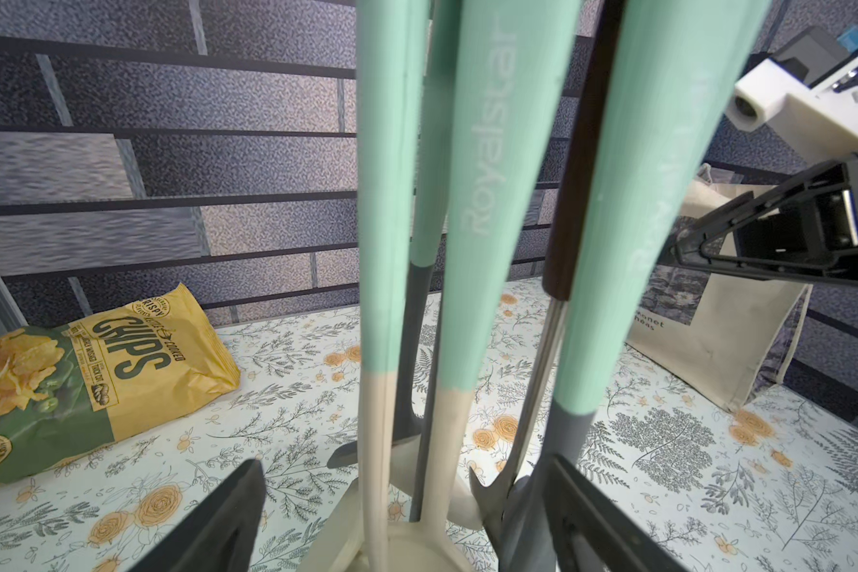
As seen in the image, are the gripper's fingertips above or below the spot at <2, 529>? above
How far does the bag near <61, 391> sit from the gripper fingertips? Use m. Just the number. 0.43
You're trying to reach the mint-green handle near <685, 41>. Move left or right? right
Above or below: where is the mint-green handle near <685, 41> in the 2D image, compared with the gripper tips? above
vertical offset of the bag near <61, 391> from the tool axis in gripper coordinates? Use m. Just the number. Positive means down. 0.15
